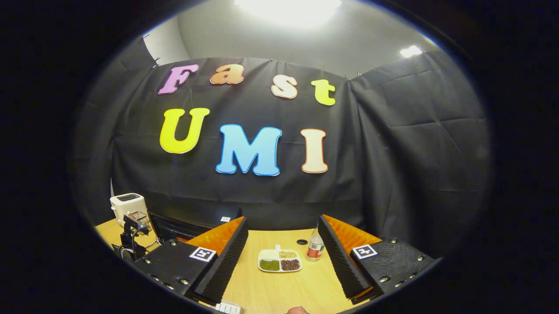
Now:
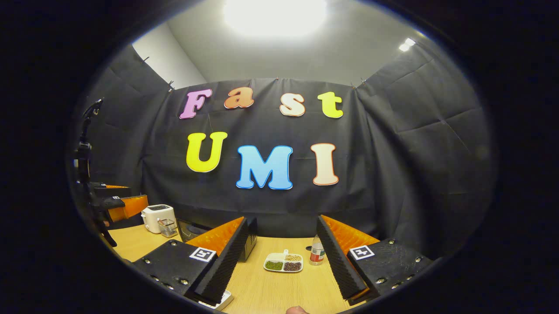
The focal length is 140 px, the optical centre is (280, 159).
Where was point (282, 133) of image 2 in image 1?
[272, 114]
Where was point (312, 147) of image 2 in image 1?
[302, 132]
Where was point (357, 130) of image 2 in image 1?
[348, 119]
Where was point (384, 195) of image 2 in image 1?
[373, 187]
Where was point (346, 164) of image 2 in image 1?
[336, 153]
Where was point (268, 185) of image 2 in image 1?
[253, 170]
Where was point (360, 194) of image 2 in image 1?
[348, 185]
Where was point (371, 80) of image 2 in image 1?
[368, 75]
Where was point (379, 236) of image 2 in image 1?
[369, 230]
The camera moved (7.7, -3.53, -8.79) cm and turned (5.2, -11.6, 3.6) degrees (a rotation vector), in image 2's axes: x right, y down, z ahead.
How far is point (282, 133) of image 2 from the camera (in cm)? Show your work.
Match in image 1: (272, 114)
Lens distortion: too large to triangulate
Estimated depth ≈ 86.1 cm
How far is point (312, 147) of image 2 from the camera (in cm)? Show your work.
Match in image 1: (302, 132)
Lens distortion: small
Corrected for the turn = (302, 132) rotated by (-5.2, 11.6, -3.6) degrees = (330, 142)
Parallax in x = 330 - 312 = 18 px
Pixels from centre = 330 - 280 = 50 px
Depth = (focal length × move right - pixels from centre × move ahead) / parallax = (140 × 7.7 - 50 × (-8.79)) / 18 = (1078 - (-439.5)) / 18 = 1517.5 / 18 = 84.3 cm
